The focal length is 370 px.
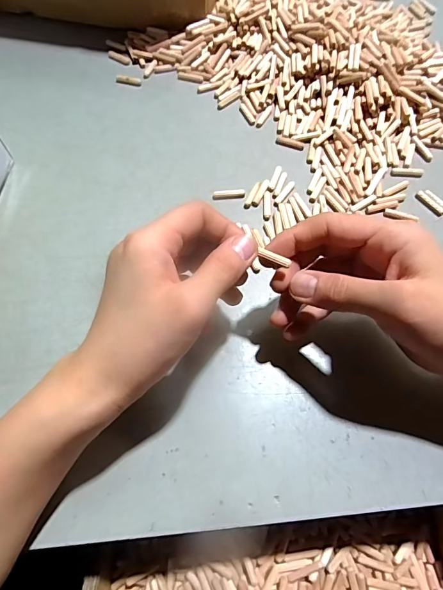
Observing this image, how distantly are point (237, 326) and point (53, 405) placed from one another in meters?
0.145

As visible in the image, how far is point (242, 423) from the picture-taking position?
0.264m

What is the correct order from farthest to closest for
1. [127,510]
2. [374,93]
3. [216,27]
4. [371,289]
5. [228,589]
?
[216,27] > [374,93] > [228,589] > [127,510] > [371,289]

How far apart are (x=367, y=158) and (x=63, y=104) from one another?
322 millimetres

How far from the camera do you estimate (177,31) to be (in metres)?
0.433

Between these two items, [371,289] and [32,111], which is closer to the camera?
[371,289]

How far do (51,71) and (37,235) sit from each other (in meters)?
0.227

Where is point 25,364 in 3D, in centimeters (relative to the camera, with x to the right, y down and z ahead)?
(-14.8, 5.2, 28.3)

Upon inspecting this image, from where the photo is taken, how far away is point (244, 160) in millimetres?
371

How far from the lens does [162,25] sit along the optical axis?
1.435 ft

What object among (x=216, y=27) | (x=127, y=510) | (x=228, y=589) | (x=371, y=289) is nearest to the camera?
(x=371, y=289)

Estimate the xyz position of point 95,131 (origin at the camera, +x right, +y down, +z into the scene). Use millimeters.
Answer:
(-130, -169, 386)

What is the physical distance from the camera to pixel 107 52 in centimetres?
44.0

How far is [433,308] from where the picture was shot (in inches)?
7.61

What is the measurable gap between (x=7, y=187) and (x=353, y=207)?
321 millimetres

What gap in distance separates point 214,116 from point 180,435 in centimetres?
31.7

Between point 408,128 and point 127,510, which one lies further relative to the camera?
point 408,128

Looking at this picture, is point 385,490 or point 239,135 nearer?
point 385,490

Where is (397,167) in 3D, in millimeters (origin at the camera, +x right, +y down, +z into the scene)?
(170, -123, 362)

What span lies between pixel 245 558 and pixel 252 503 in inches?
3.74

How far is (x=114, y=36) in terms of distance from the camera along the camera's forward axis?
44.6 centimetres

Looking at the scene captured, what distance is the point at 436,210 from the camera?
0.341m

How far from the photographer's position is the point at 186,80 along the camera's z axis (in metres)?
0.418
